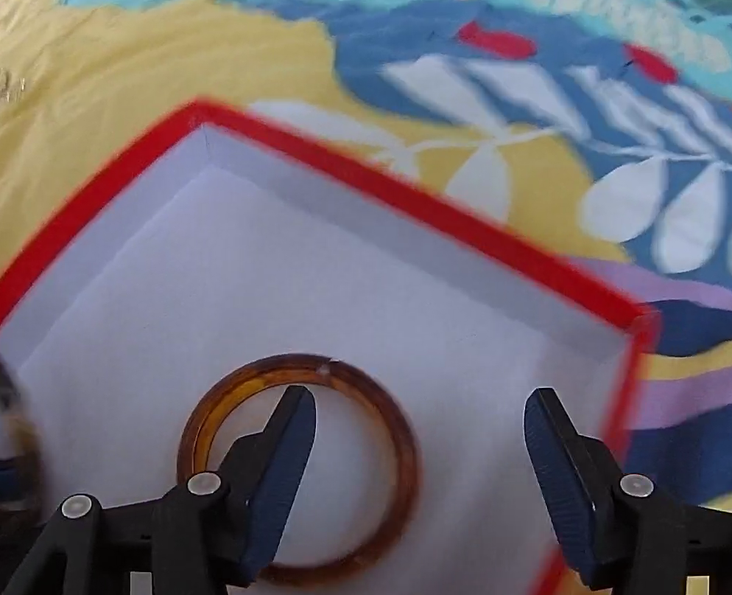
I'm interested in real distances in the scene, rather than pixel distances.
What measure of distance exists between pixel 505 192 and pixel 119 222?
171mm

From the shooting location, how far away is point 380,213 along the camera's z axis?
0.17 m

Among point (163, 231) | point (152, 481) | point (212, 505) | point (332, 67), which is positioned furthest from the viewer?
point (332, 67)

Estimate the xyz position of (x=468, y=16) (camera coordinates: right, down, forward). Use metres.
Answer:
(0.077, -0.225, 0.307)

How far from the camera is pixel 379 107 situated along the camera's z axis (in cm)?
22.5

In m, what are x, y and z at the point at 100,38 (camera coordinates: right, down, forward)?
(-0.236, -0.214, 0.294)

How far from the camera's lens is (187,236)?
18.5 cm

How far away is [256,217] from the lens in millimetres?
189

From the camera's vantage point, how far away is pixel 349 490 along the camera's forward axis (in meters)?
0.13

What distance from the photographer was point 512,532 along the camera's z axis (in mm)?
123

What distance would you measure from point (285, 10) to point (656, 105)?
289 millimetres

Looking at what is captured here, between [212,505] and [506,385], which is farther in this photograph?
[506,385]

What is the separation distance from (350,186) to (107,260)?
11.3 centimetres

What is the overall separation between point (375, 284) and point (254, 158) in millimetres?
76

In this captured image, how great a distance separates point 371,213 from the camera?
0.17 metres

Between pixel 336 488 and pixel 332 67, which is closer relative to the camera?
pixel 336 488

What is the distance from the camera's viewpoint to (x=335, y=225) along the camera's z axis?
184 millimetres

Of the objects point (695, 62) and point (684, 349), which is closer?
point (684, 349)

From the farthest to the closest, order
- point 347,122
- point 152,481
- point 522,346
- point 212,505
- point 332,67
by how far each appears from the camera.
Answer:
point 332,67 → point 347,122 → point 522,346 → point 152,481 → point 212,505

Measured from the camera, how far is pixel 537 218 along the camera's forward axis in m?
0.18

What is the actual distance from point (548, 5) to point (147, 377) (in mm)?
432

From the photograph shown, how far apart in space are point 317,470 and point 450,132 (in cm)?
16.9

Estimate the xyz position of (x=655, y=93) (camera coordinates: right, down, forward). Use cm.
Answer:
(21.1, -15.2, 26.2)
